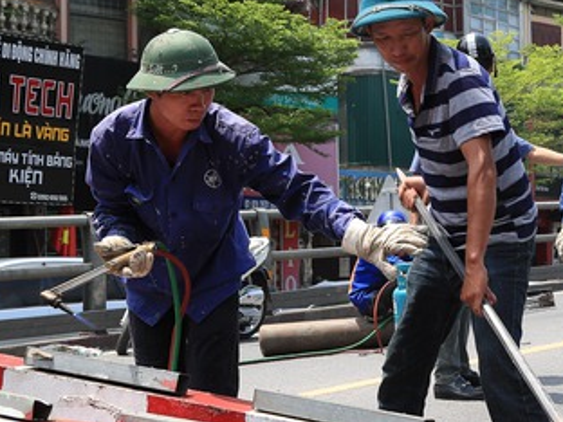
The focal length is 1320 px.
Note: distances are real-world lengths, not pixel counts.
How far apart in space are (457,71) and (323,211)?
25.8 inches

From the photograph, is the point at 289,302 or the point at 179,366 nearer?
the point at 179,366

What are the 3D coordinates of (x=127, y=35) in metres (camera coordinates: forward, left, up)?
(28.88, 3.30, 3.79)

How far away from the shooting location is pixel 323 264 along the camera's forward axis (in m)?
30.9

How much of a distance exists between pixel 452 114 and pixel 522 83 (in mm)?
32798

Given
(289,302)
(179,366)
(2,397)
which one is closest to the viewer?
(2,397)

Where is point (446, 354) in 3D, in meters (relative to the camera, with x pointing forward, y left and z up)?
(7.98, -1.00, -0.87)

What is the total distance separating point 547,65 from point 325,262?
35.0ft

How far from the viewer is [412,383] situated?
4.59 metres

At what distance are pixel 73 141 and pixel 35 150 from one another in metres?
0.93

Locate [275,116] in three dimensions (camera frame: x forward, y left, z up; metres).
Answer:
(26.90, 0.12, 1.92)

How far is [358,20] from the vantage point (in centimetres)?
416

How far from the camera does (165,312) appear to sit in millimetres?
4681

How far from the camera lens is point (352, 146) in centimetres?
3862

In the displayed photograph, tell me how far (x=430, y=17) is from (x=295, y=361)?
5870 millimetres

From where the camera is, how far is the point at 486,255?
456cm

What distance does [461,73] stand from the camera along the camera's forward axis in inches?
174

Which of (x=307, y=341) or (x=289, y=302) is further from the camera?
(x=289, y=302)

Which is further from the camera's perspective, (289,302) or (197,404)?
(289,302)

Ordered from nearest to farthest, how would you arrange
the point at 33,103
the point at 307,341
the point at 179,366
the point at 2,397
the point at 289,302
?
the point at 2,397
the point at 179,366
the point at 307,341
the point at 289,302
the point at 33,103

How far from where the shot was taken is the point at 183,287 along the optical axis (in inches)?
179

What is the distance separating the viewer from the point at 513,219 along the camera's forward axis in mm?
4577

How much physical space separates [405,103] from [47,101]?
21.2 m
